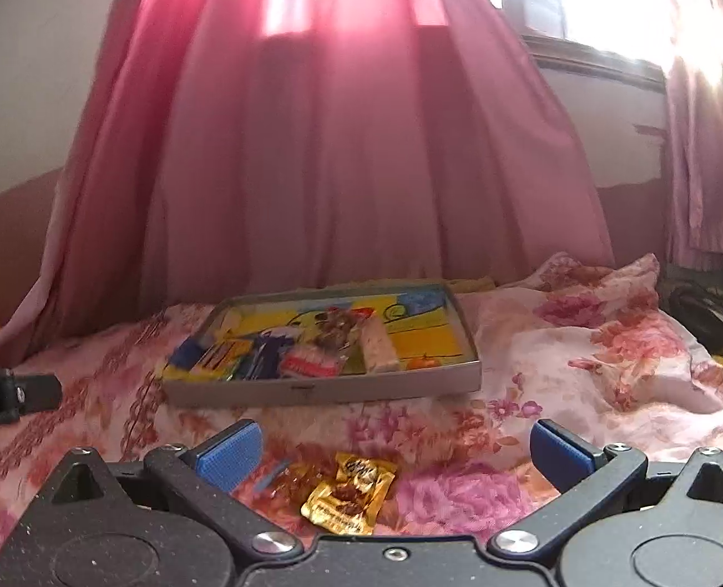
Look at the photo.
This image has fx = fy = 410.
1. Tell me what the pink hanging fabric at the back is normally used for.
Covering a window and blocking light.
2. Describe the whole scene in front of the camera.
A shallow grey box holding several small packets sits on a floral bedspread, with a shiny gold wrapper lying in front of it. Pink curtains hang behind, with light coming through from a window. The dark jaws of a gripper with blue pads reach in from the bottom of the view.
3. how far away is the small blue wrapper near (x=275, y=476) from the camera in this shot
A rough figure will do.
0.36 metres.
4. Depth to the pink floral bedspread near (x=586, y=385), please. A rough figure will do.
0.40 metres.
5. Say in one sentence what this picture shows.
A gripper with blue pads faces a gold wrapper and an open box of small packets on a flowery bedspread, with pink curtains behind.
6. Could you tell me how far apart the pink curtain near (x=336, y=163) and the small blue wrapper near (x=275, y=476) really are? A rough figure will do.
0.56 metres.
